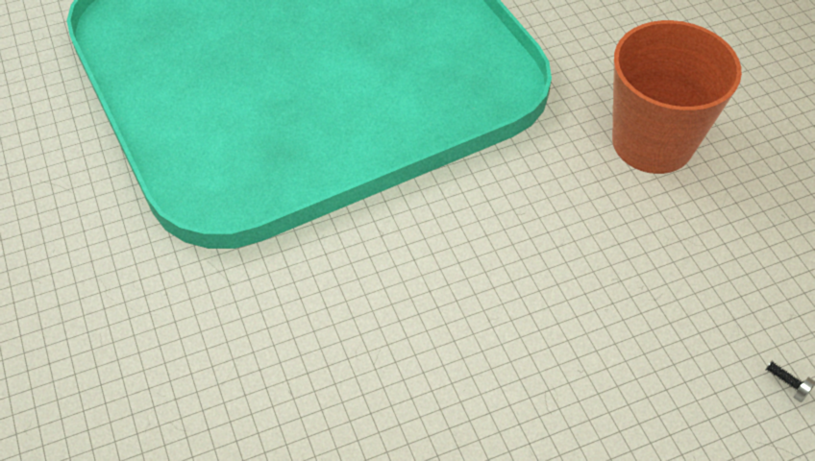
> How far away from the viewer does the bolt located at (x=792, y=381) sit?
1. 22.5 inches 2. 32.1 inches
1
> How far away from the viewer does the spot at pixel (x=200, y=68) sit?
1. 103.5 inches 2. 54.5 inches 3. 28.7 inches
3
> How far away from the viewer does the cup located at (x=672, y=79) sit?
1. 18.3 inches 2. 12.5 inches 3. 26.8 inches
3
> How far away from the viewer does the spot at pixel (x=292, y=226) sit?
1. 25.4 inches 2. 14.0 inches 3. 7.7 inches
1
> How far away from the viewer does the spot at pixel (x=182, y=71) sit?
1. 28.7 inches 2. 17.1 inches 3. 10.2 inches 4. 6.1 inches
1
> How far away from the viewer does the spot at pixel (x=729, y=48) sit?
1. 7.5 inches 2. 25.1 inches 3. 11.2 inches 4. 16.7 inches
2
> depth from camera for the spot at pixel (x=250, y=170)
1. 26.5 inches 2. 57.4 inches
1
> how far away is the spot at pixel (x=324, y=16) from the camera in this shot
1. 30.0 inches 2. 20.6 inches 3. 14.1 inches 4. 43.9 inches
1
